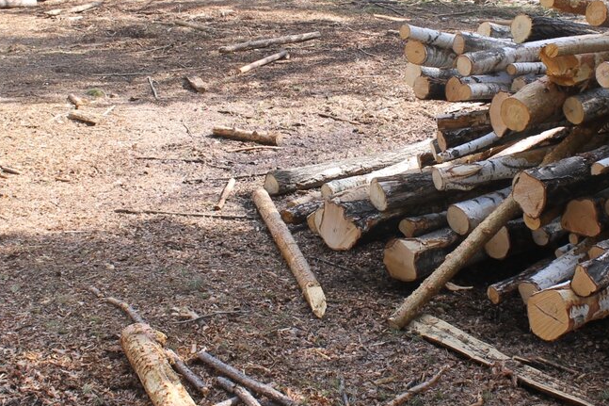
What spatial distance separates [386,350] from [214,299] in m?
1.06

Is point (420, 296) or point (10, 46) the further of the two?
point (10, 46)

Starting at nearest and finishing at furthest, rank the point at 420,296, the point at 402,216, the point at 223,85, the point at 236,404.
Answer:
the point at 236,404 → the point at 420,296 → the point at 402,216 → the point at 223,85

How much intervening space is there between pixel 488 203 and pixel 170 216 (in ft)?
7.77

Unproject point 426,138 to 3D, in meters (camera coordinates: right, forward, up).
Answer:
(1.15, 7.04, 0.60)

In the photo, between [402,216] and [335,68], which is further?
[335,68]

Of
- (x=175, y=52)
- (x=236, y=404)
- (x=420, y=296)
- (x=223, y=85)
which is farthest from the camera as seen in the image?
(x=175, y=52)

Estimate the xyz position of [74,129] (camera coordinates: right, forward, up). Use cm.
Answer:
(-229, 778, 75)

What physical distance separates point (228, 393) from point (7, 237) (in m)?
2.42

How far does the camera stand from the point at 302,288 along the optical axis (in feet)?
14.4

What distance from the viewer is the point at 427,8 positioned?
15.5 m

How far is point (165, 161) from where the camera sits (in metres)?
6.85

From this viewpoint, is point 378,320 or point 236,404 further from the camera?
point 378,320

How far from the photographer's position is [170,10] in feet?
48.8

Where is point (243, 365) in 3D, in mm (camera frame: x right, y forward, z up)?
(-276, 3624, -748)

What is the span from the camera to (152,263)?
4.75 metres

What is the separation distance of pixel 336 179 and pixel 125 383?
2776 millimetres

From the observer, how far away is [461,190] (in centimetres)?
469

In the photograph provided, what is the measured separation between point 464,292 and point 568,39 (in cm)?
153

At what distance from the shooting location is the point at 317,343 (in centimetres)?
385

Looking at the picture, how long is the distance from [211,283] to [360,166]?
189 cm

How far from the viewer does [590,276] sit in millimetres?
3249

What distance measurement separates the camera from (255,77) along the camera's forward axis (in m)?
10.2
